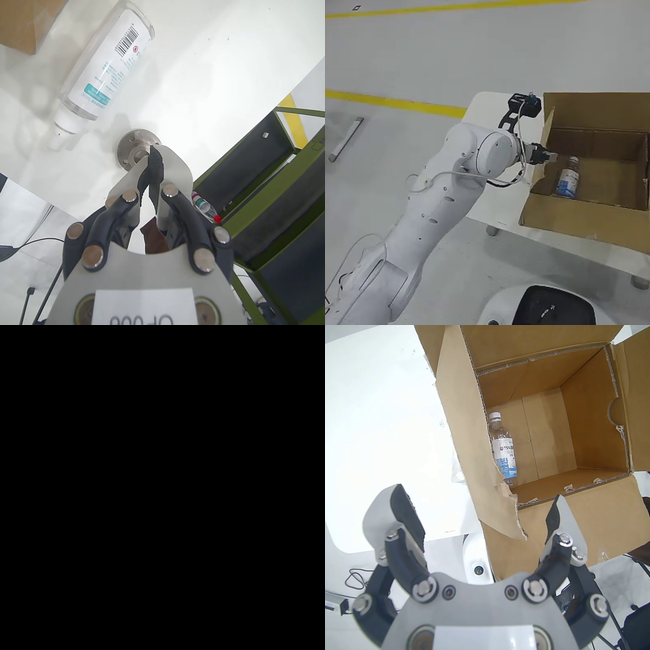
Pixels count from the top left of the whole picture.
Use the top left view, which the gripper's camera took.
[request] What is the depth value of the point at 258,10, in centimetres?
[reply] 15.2 cm.
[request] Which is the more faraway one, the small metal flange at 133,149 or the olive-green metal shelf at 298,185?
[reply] The olive-green metal shelf.
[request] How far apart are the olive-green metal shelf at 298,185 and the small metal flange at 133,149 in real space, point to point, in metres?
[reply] 0.669 m.
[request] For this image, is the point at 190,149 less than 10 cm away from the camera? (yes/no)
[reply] No.
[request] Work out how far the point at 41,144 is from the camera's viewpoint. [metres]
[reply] 0.157 m.
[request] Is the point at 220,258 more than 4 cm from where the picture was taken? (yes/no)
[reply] Yes.
